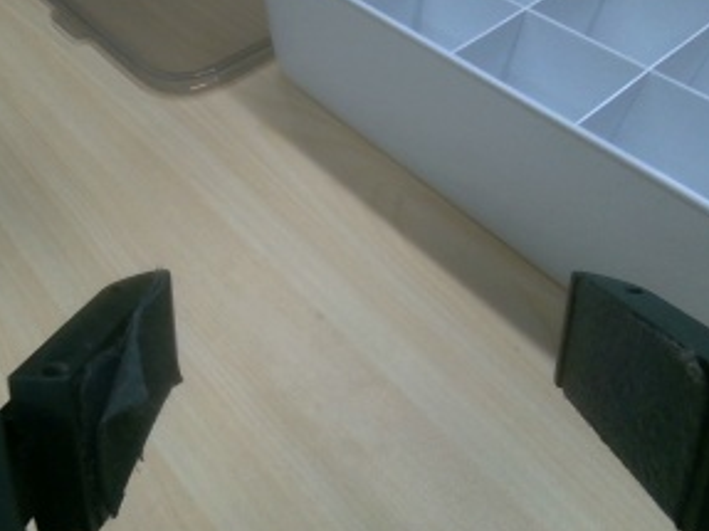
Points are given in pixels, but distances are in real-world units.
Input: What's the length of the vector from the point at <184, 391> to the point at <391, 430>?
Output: 7.9 centimeters
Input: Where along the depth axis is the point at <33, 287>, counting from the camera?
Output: 22.4 centimeters
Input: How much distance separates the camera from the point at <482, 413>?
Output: 20.0 centimeters
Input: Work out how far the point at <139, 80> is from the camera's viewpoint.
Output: 30.3 centimeters
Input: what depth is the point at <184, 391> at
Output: 20.1 centimeters
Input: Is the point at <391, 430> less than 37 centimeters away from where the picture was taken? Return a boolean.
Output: True
